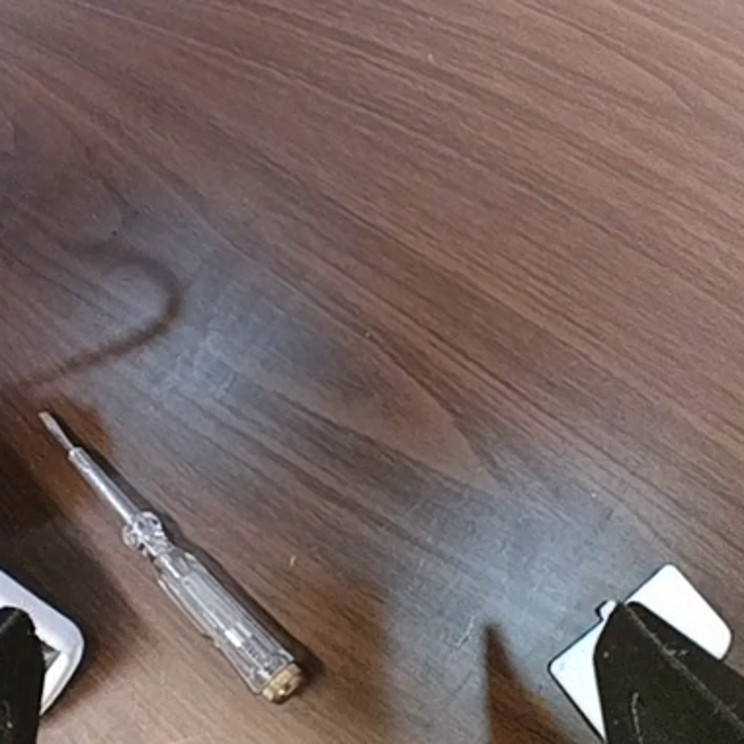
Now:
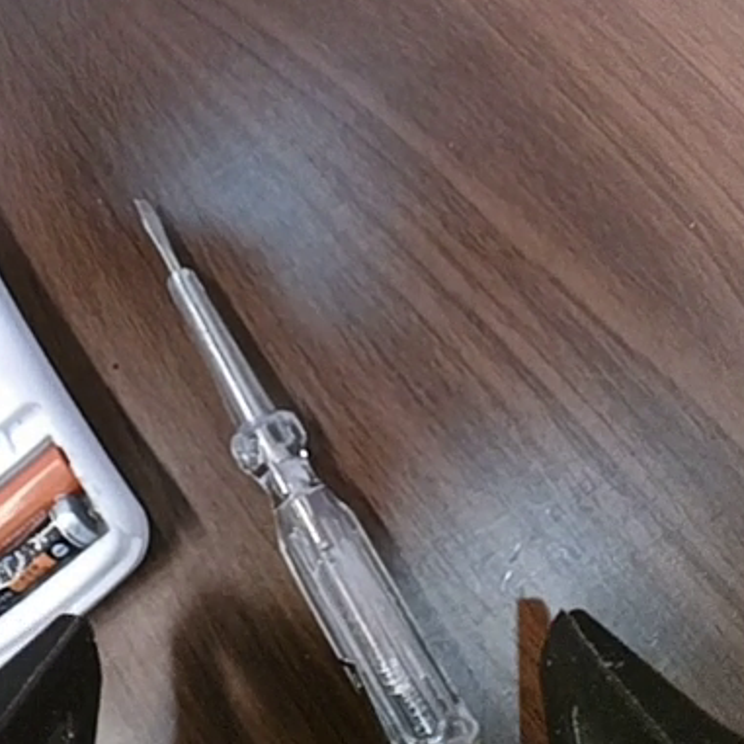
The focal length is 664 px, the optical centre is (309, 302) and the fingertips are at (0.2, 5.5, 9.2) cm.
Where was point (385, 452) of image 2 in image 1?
[207, 520]
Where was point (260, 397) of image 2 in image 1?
[131, 507]
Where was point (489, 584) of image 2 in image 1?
[282, 579]
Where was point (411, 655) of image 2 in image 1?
[241, 625]
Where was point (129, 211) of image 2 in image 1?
[38, 421]
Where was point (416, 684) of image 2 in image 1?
[247, 639]
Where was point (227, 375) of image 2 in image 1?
[111, 501]
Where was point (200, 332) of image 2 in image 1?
[94, 481]
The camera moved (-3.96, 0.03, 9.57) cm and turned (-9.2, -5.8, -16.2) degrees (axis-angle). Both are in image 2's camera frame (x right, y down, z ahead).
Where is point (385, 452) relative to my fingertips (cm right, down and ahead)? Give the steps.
Match in image 1: (207, 520)
Lens distortion: too large to triangulate
Depth ~ 11.9 cm
Right of the camera = (x - centre x) * depth / focal length = (385 - 309) * 11.9 / 664 = 1.4 cm
Down from the camera = (y - centre y) * depth / focal length = (452 - 302) * 11.9 / 664 = 2.7 cm
From the fingertips = (right, down, depth) - fingertips = (1.4, 2.7, 11.9) - (0.2, 5.5, 9.2) = (1.2, -2.8, 2.7) cm
Is that point where the fingertips would close? no
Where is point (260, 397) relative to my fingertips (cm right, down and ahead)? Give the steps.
Match in image 1: (131, 507)
Lens distortion: too large to triangulate
Depth ~ 12.0 cm
Right of the camera = (x - centre x) * depth / focal length = (260 - 309) * 12.0 / 664 = -0.9 cm
Down from the camera = (y - centre y) * depth / focal length = (397 - 302) * 12.0 / 664 = 1.7 cm
From the fingertips = (right, down, depth) - fingertips = (-0.9, 1.7, 12.0) - (0.2, 5.5, 9.2) = (-1.1, -3.8, 2.8) cm
Is that point where the fingertips would close? no
